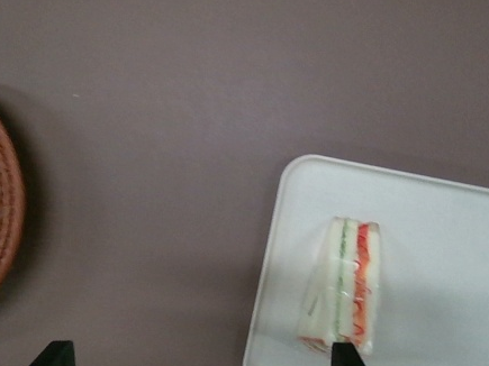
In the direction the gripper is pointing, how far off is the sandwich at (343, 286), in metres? around 0.231 metres
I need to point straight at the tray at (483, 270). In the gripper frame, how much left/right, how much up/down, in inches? right by 10.6 inches and down by 2.4 inches
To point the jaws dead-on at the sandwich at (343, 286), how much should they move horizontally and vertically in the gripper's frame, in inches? right by 4.3 inches and down by 2.3 inches
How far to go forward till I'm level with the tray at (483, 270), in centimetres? around 28.2 centimetres
